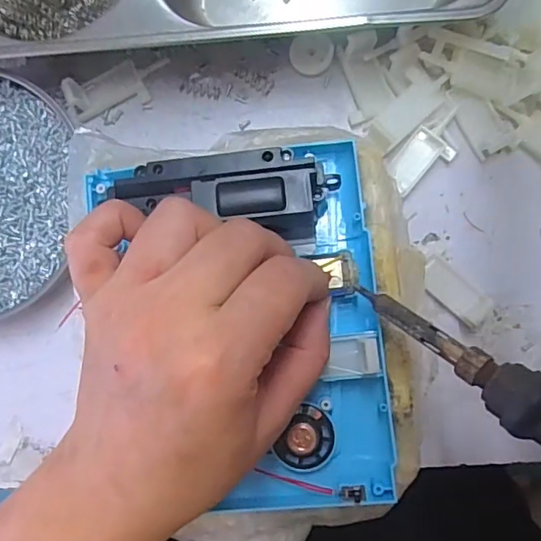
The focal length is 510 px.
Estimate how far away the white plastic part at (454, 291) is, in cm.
26.5
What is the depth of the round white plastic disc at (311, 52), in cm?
27.6
